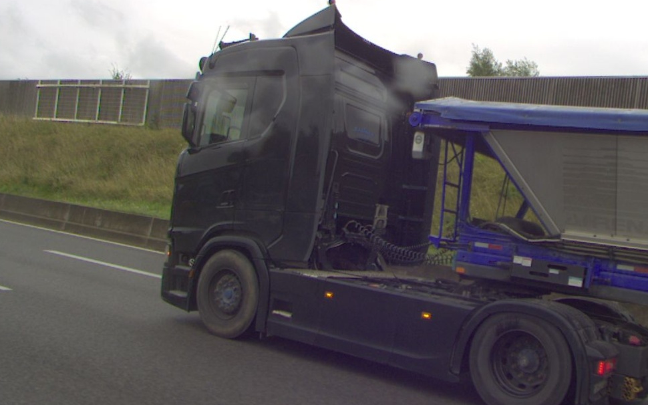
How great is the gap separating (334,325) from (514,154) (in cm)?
256

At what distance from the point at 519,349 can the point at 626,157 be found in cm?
191

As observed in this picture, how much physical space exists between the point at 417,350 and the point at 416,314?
336mm

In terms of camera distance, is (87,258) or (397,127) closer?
(397,127)

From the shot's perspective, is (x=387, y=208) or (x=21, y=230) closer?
(x=387, y=208)

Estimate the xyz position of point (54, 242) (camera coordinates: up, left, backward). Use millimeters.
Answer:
(-1058, 7115, -18738)

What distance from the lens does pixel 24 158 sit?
35.4m

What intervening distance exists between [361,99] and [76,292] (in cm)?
571

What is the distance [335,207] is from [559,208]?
249 cm

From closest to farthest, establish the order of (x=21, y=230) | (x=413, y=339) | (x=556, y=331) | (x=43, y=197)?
1. (x=556, y=331)
2. (x=413, y=339)
3. (x=21, y=230)
4. (x=43, y=197)

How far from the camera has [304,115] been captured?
7620mm

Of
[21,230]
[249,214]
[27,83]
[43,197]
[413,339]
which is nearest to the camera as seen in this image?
[413,339]

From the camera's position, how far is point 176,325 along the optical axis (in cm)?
853

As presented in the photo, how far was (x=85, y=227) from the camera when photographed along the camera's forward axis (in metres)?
23.6

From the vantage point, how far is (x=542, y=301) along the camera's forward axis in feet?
22.0

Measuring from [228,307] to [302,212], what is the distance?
1.52 m

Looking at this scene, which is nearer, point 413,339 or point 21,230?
point 413,339

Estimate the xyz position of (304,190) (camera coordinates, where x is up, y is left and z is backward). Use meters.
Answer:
(0.13, 0.20, -7.48)

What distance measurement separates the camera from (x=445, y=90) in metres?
8.81

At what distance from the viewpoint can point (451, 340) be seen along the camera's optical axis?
613cm

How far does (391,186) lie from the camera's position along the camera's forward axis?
24.6ft

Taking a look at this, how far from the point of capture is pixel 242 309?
26.1 feet

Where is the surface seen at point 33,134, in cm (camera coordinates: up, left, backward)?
(351, 1567, -3857)
